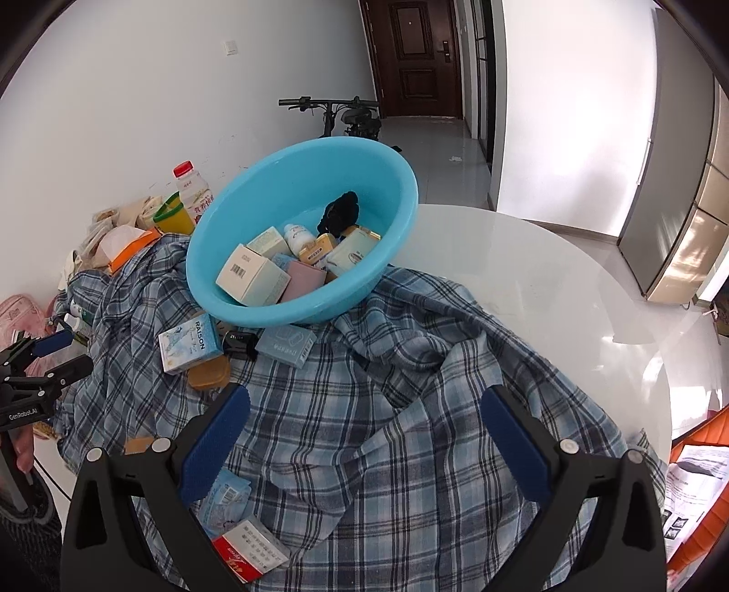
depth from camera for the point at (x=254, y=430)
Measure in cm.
27.5 cm

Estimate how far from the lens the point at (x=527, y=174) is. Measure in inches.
49.0 in

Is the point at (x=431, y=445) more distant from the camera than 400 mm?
nope

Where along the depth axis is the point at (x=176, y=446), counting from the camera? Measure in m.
0.063 m

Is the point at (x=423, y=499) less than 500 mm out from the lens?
yep

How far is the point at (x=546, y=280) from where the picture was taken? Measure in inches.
13.8 in

